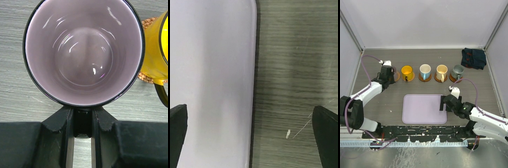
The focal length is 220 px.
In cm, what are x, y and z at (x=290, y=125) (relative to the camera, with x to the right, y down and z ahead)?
(3.1, 3.5, 18.1)

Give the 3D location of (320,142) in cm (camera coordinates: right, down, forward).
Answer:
(4.1, 3.6, 13.2)

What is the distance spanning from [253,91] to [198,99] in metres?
0.05

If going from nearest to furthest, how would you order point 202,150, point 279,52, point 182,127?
point 182,127 → point 279,52 → point 202,150

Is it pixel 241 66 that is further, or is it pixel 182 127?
pixel 241 66

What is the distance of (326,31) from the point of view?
0.541 ft

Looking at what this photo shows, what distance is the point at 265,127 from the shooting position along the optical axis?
18.5 cm

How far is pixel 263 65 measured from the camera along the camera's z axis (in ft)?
0.58

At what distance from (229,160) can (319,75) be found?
0.11 metres

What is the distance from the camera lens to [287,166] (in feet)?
0.62

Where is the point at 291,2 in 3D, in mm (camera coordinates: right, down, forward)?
(28, -62, 166)

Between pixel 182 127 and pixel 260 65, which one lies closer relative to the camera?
pixel 182 127

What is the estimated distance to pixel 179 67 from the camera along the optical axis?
0.611 feet

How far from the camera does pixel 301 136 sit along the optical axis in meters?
0.18

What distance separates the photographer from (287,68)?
0.17m

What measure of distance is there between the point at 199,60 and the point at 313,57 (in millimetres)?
93

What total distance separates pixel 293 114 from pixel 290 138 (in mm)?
21

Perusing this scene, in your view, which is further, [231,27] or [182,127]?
[231,27]

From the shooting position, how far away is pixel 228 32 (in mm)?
175

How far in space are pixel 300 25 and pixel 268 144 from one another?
10.2 centimetres

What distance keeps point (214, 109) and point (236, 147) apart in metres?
0.04

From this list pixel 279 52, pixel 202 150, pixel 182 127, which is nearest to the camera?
pixel 182 127

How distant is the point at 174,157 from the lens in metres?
0.12
